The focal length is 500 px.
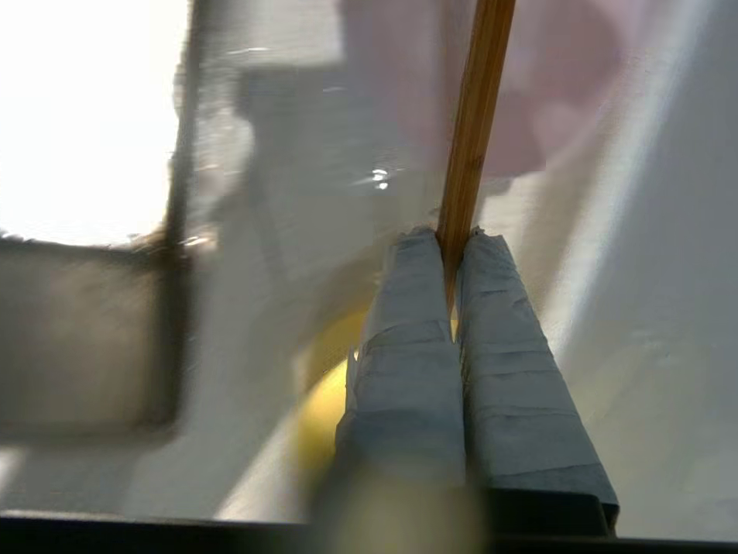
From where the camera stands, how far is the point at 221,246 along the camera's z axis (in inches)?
9.73

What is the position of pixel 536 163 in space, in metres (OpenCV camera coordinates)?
(0.085, -0.058, 0.249)

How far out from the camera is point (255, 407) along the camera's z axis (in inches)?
11.03

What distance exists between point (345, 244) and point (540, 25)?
0.442 feet

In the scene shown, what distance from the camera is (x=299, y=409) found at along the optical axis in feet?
0.955

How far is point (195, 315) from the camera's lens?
0.259 meters

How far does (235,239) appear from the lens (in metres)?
0.246

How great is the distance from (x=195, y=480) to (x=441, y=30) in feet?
0.880

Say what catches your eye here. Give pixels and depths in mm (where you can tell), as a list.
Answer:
- blurred pink bowl (560, 91): 230 mm
- yellow-green bowl (323, 408)
- brown wooden chopstick (475, 122)

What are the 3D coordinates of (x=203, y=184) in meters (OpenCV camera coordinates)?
(-0.077, -0.043, 0.238)

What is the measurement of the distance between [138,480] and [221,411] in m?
0.057

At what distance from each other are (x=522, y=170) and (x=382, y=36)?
0.310 ft

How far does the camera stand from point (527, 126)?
24.0 centimetres

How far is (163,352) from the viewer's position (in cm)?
26.3

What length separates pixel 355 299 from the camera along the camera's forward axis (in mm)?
270
